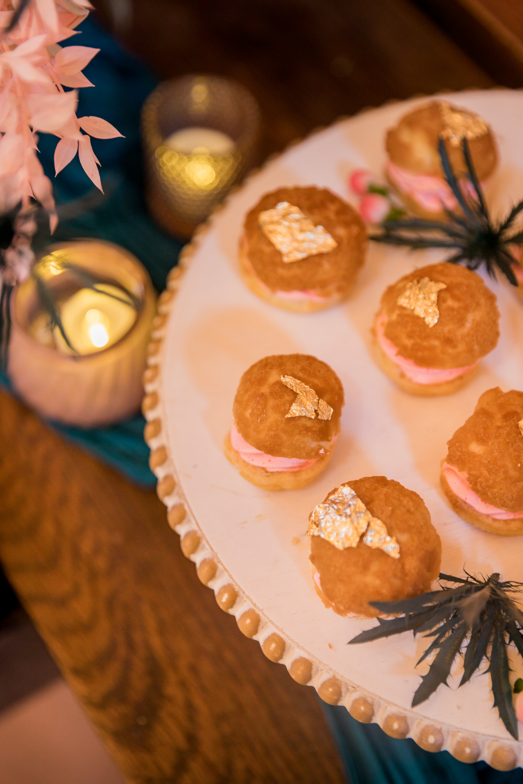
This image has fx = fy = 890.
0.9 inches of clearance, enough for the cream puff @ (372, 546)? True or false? False
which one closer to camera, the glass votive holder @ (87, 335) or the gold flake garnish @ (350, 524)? The gold flake garnish
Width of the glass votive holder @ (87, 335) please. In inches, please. 3.5 inches
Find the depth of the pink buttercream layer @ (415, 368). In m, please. 0.358 meters
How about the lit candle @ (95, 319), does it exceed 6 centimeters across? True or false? False
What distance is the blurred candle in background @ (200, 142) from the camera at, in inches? 20.4 inches
